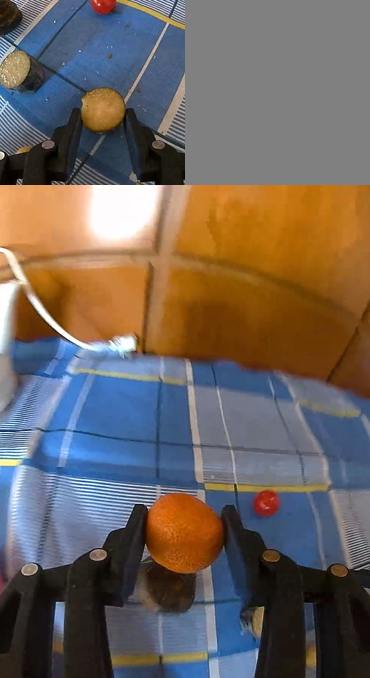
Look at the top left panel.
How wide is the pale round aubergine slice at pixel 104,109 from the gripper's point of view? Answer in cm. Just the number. 3.1
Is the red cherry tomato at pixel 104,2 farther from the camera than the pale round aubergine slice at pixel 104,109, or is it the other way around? red cherry tomato
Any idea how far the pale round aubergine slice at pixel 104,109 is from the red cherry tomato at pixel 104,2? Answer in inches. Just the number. 4.2
